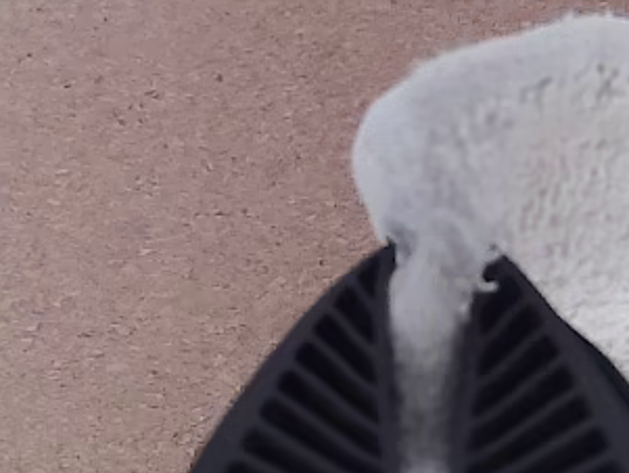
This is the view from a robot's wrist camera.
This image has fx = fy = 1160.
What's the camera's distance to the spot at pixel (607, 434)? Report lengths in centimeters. Depth: 8.8 cm.
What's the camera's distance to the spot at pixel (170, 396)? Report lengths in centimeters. Depth: 24.4 cm.
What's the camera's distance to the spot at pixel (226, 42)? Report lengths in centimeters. Depth: 25.4 cm.
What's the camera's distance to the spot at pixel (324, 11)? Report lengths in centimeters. Depth: 25.4 cm.
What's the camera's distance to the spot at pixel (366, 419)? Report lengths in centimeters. Depth: 9.8 cm.
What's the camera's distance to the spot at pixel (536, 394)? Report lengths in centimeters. Depth: 9.7 cm.
